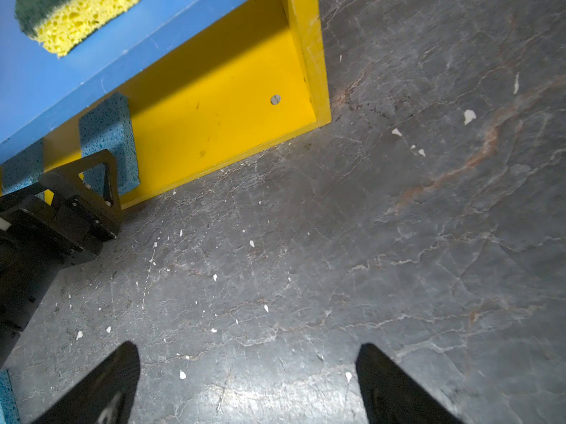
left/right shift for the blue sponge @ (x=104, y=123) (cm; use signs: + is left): 18.3
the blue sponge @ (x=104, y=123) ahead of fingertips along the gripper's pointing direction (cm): 25.0
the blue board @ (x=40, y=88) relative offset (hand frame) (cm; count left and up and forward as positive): 13.0, 8.7, 10.0
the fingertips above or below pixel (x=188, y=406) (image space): above
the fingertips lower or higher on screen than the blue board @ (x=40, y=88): lower
